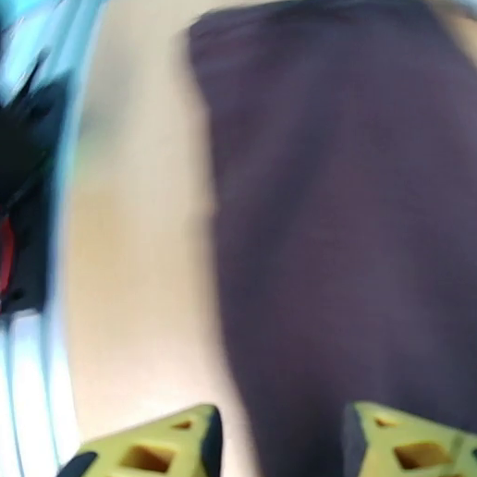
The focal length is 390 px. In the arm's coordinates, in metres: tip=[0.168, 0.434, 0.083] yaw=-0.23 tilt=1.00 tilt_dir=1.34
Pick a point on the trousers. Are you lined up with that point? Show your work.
Trousers: pixel (386, 214)
Where the gripper would land if it went straight down: (294, 426)
Offset right in the image ≈ 0.048 m
Offset up in the image ≈ 0.099 m
Image right, in the arm's axes = (cos(yaw), sin(yaw)) = (cos(-0.23), sin(-0.23)) = (0.974, -0.228)
Image up, in the arm's axes = (-sin(yaw), cos(yaw)) = (0.228, 0.974)
Move = offset right × image right + offset up × image up = 0.048 × (0.974, -0.228) + 0.099 × (0.228, 0.974) = (0.069, 0.085) m
Goal = tip + move = (0.168, 0.434) + (0.069, 0.085) = (0.237, 0.519) m
Distance to move = √(0.069² + 0.085²) = 0.109 m
Lined up (within 0.02 m)? 0.109 ≥ 0.02, so no
